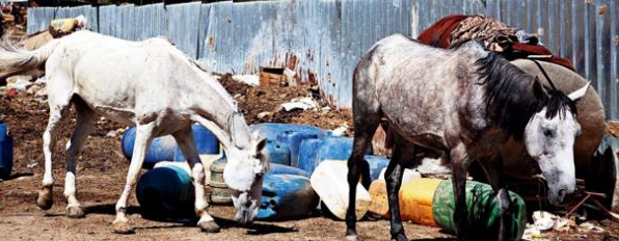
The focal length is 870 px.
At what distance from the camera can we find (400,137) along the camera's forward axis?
8.22 metres

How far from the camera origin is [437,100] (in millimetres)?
7112

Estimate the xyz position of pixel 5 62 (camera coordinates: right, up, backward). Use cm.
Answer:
(-343, 65, -978)

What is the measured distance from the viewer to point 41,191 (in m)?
9.43

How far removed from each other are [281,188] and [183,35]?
11328mm

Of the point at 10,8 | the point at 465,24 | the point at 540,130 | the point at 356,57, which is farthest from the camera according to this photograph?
the point at 10,8

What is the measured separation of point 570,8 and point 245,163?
4431mm

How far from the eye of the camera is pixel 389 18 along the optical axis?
1420 cm

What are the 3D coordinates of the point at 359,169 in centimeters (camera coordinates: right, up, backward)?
(47, -46, -807)

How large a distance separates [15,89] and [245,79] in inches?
195

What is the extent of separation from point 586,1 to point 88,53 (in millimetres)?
5562

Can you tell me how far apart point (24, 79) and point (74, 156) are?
34.1 ft

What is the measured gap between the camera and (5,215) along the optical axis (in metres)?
9.16

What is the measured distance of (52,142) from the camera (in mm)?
9488

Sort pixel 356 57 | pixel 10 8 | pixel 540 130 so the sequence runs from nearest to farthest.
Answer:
pixel 540 130 < pixel 356 57 < pixel 10 8

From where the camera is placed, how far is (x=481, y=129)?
6811mm

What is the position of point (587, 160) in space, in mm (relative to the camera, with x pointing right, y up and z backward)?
(2922, -421, -9114)

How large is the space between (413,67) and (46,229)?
3.88 m

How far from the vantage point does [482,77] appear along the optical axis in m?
6.86

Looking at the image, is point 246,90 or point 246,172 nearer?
point 246,172

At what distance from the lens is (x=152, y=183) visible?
936 centimetres

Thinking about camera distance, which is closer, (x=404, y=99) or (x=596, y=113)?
(x=404, y=99)
